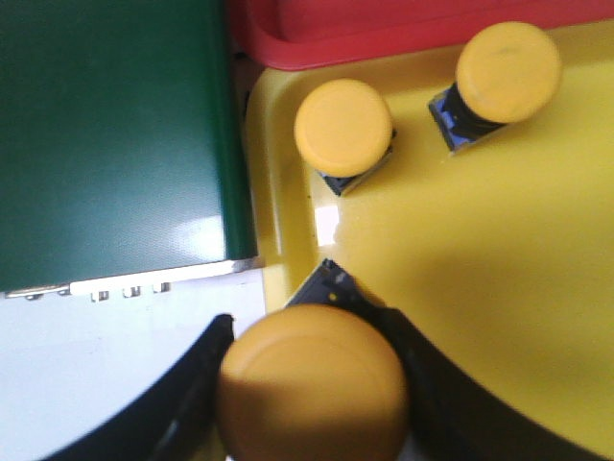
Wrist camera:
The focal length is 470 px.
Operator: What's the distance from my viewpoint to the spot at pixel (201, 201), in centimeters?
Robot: 19.7 cm
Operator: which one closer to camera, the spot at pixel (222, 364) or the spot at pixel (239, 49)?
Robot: the spot at pixel (222, 364)
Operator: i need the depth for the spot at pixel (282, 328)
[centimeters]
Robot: 9.0 cm
